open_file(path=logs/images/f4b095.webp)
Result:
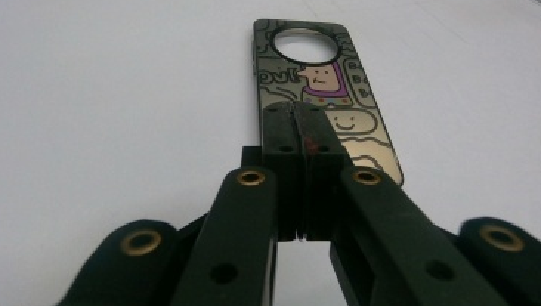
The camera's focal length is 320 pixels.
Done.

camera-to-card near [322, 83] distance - 22.0 cm
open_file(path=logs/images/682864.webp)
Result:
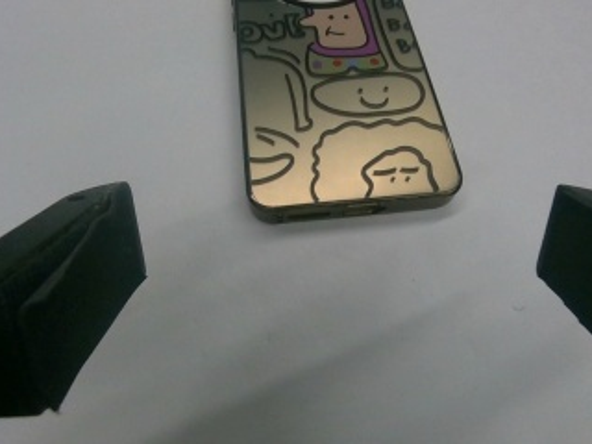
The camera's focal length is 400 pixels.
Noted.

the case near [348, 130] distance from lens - 15.4 cm
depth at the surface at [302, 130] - 15.4 cm
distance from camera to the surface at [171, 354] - 12.7 cm
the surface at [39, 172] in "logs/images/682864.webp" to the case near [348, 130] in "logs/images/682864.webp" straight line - 11.8 cm
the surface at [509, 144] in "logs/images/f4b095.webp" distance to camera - 21.8 cm
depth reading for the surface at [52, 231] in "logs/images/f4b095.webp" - 15.1 cm
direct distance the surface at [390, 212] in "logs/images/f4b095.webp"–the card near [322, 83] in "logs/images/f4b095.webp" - 16.4 cm
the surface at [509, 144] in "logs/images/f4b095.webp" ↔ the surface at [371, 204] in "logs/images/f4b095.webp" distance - 20.7 cm
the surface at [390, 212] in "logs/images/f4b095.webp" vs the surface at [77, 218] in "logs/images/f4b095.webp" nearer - the surface at [390, 212] in "logs/images/f4b095.webp"
